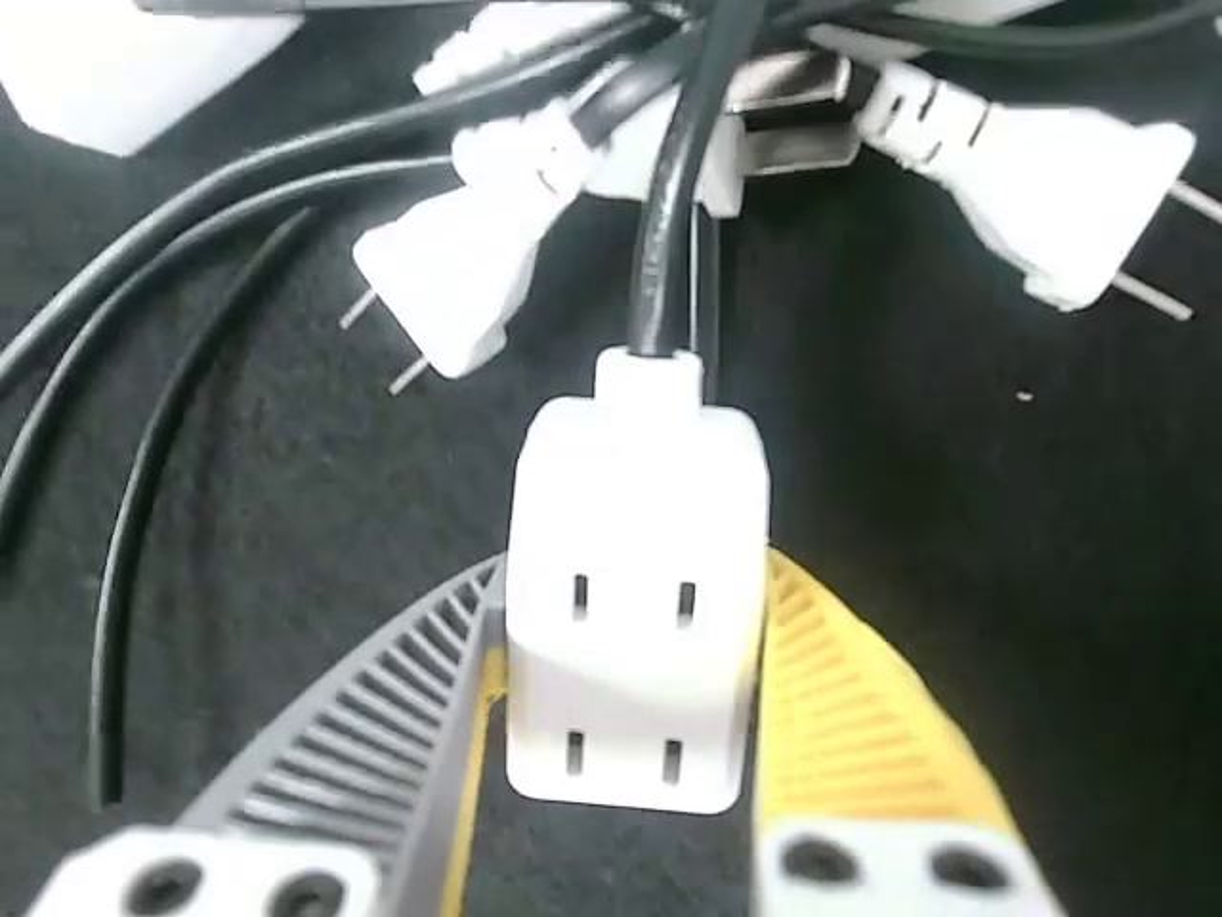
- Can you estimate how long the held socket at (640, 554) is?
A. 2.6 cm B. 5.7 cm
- B
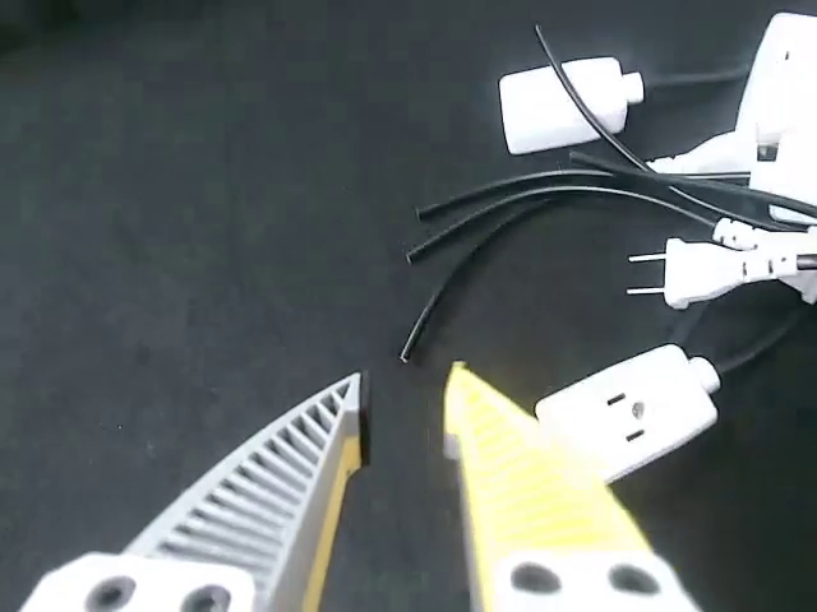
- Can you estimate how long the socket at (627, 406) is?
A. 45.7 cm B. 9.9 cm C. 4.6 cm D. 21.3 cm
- C
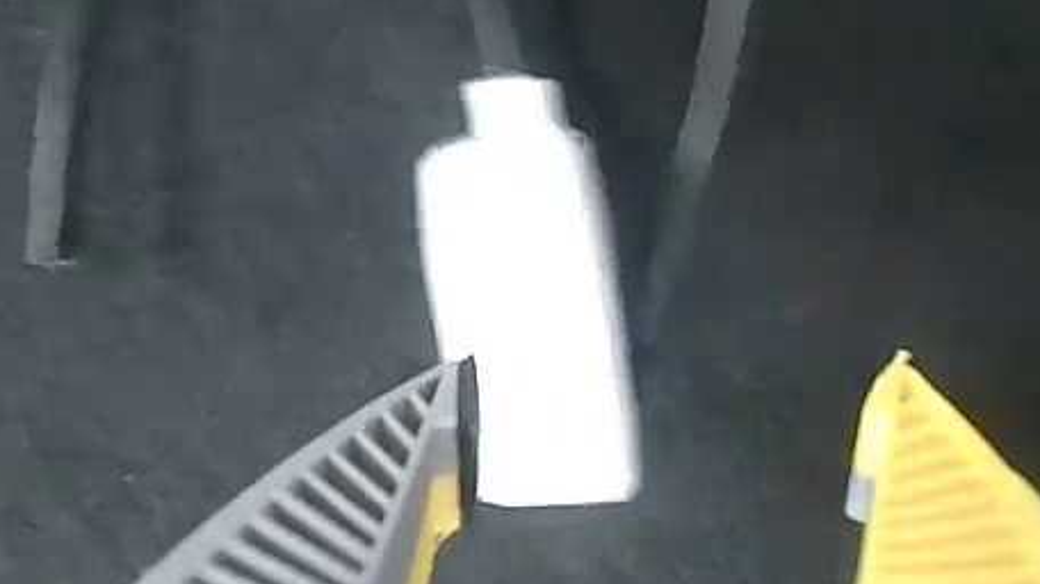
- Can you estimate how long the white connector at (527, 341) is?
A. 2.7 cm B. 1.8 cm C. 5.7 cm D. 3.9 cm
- C
